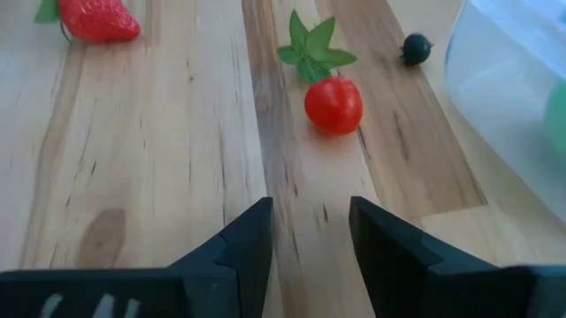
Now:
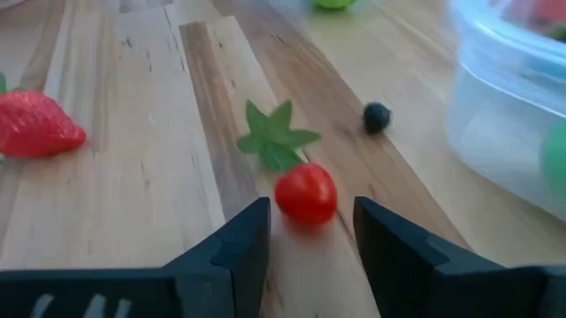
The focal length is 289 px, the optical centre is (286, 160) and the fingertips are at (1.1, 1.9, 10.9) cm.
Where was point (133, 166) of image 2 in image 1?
[179, 63]
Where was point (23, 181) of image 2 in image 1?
[86, 61]
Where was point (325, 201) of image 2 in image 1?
[349, 115]
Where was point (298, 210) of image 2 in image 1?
[324, 118]
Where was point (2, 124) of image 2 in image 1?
[72, 3]
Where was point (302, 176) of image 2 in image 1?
[333, 88]
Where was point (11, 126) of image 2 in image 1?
[80, 7]
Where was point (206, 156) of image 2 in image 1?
[246, 63]
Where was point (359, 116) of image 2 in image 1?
[398, 45]
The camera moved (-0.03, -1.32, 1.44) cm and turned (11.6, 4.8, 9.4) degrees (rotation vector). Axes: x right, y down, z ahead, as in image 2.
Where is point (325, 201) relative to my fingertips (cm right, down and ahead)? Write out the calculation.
Match in image 1: (349, 115)
Lens distortion: small
Without the rotation = (349, 115) rotated by (-11.6, -4.8, -9.4) degrees = (320, 166)
Disparity in y = 166 - 201 = -35 px
Pixels from centre = 166 - 160 = 6 px
Depth = (focal length · move down - pixels from centre · move ahead) / disparity = (289 · (-1.32) - 6 · 1.44) / (-35) = (-381.48 - 8.64) / (-35) = -390.12 / (-35) = 11.1 cm
Right of the camera = (x - centre x) · depth / focal length = (325 - 286) · 11.1 / 289 = 1.5 cm
Down from the camera = (y - centre y) · depth / focal length = (201 - 160) · 11.1 / 289 = 1.6 cm
From the fingertips = (right, down, depth) - fingertips = (1.5, 1.6, 11.1) - (1.1, 1.9, 10.9) = (0.4, -0.3, 0.2) cm
Between the fingers? yes
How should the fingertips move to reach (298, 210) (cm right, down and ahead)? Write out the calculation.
Match in image 1: (324, 118)
Lens distortion: small
Without the rotation = (324, 118) rotated by (-11.6, -4.8, -9.4) degrees = (297, 173)
Disparity in y = 173 - 210 = -37 px
Pixels from centre = 173 - 160 = 13 px
Depth = (focal length · move down - pixels from centre · move ahead) / disparity = (289 · (-1.32) - 13 · 1.44) / (-37) = (-381.48 - 18.72) / (-37) = -400.2 / (-37) = 10.8 cm
Right of the camera = (x - centre x) · depth / focal length = (298 - 286) · 10.8 / 289 = 0.4 cm
Down from the camera = (y - centre y) · depth / focal length = (210 - 160) · 10.8 / 289 = 1.9 cm
From the fingertips = (right, down, depth) - fingertips = (0.4, 1.9, 10.8) - (1.1, 1.9, 10.9) = (-0.7, 0.0, -0.1) cm
Between the fingers? yes
